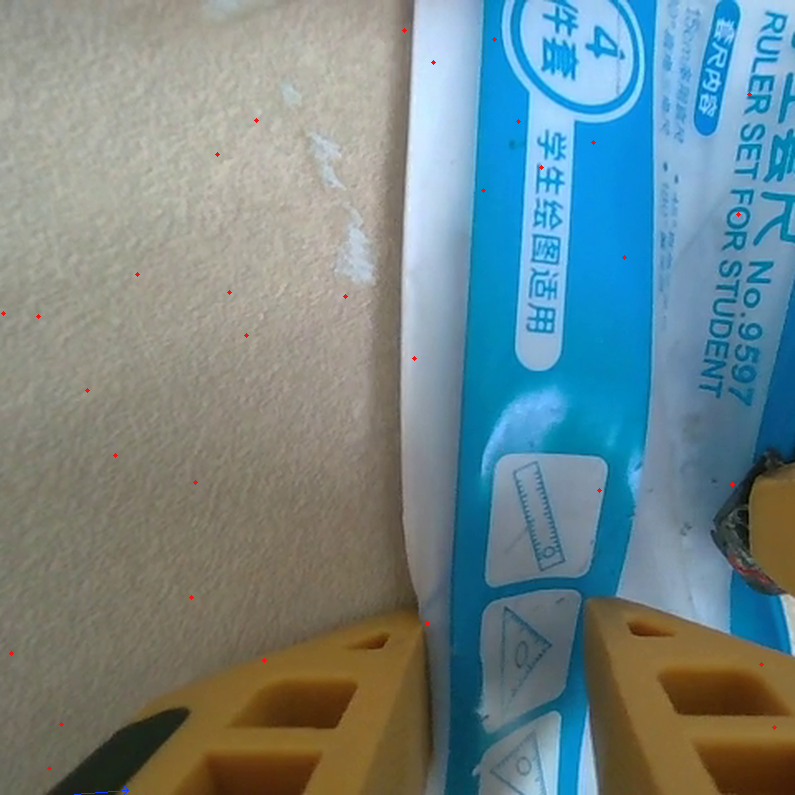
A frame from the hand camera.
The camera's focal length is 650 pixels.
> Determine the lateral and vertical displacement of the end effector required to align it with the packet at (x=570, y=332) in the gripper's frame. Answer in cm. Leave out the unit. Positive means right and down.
(+0.8, -4.3)
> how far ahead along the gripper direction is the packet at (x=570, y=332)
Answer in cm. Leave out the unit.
0.8
